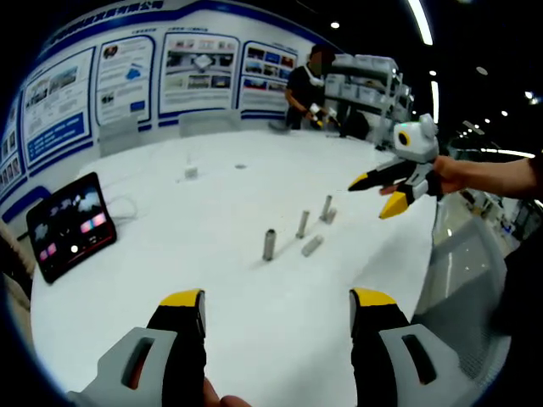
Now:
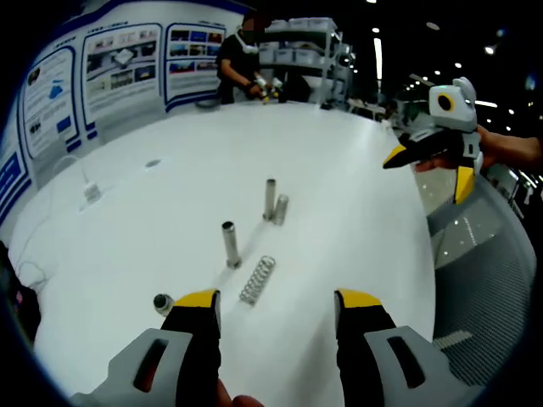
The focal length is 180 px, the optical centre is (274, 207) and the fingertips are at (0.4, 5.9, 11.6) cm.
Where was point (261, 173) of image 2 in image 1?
[322, 194]
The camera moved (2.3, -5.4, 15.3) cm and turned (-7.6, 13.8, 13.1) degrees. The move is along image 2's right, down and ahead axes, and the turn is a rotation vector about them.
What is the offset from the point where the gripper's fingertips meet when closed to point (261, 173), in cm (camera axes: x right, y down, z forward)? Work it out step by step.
Same point in image 1: (322, 194)
Lens distortion: too large to triangulate
Depth by eye: about 33.7 cm
Right of the camera: about -2.4 cm
Down from the camera: about -6.6 cm
From the fingertips = (right, down, depth) - fingertips = (-2.4, -6.6, 33.7) - (0.4, 5.9, 11.6) = (-2.8, -12.5, 22.1) cm
Between the fingers? no
